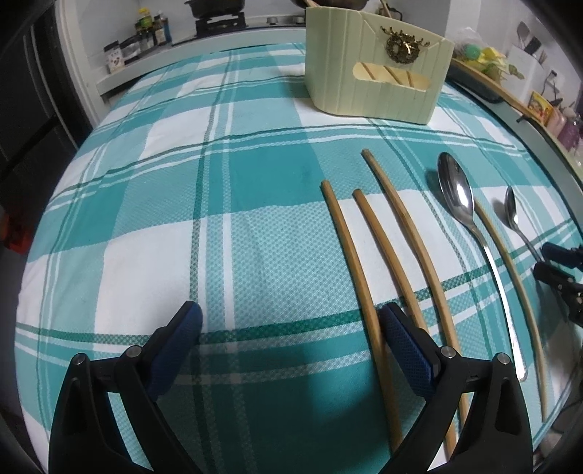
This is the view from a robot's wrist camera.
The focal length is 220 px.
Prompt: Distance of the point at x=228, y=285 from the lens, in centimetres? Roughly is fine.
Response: approximately 12 centimetres

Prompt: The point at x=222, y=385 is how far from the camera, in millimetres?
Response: approximately 91 millimetres

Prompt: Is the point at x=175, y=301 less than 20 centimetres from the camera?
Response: yes

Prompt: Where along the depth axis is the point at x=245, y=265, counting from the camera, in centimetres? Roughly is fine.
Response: approximately 12 centimetres

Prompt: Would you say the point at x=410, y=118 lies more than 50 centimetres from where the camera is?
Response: no

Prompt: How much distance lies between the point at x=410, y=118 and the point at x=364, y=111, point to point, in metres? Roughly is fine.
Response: approximately 0.06 metres

